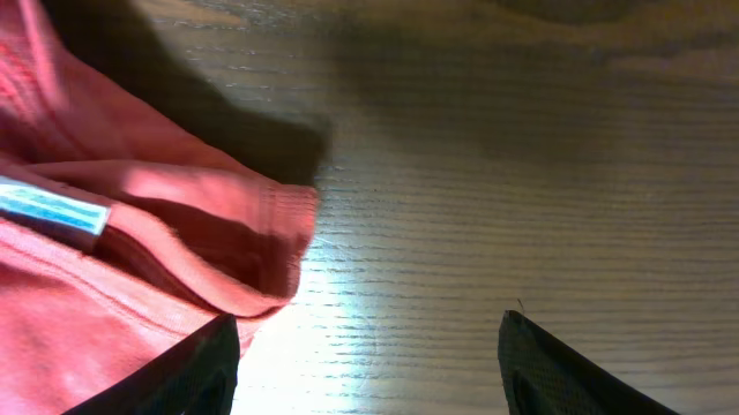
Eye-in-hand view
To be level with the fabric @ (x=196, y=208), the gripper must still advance 6 centimetres.
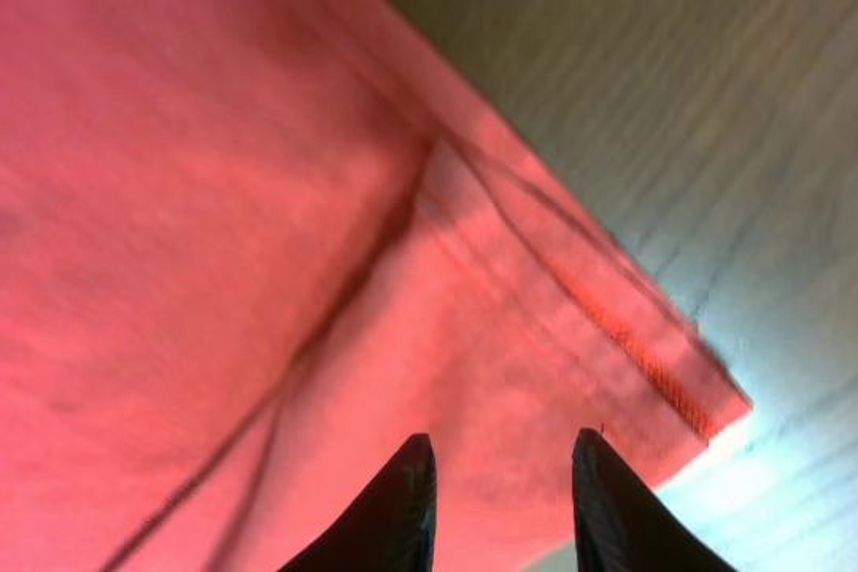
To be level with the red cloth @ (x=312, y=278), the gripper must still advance 7 centimetres.
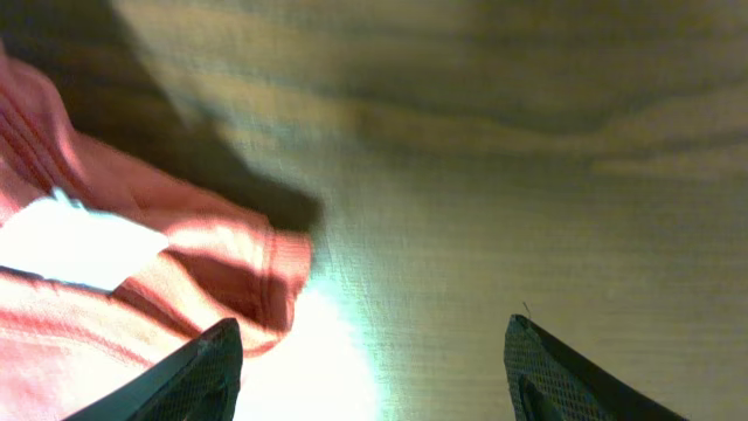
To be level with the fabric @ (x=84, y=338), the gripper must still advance 4 centimetres.
